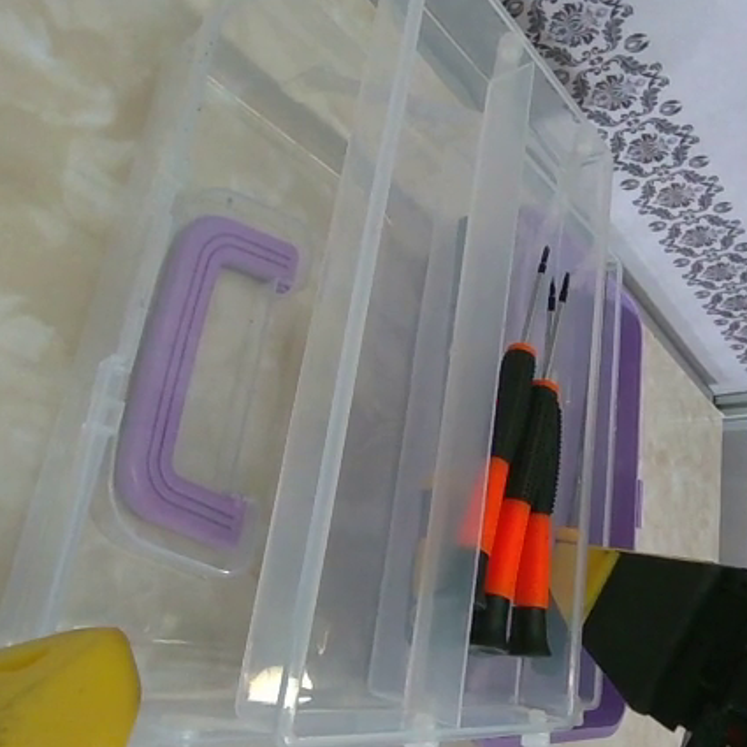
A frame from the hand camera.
Query: Suppose the robot wants the purple handle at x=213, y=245 to leave its view as fast as possible. Should it rotate the camera right or left?
Result: right
Query: Would the test x > width / 2 evaluate to true for the purple handle?
Result: no
